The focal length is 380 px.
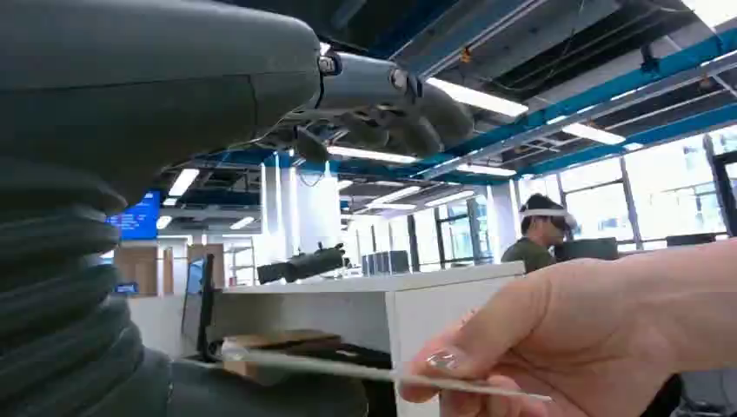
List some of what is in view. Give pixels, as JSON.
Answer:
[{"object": "card", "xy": [383, 375]}]

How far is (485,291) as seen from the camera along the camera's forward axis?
1.441 feet

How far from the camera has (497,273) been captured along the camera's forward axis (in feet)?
1.473
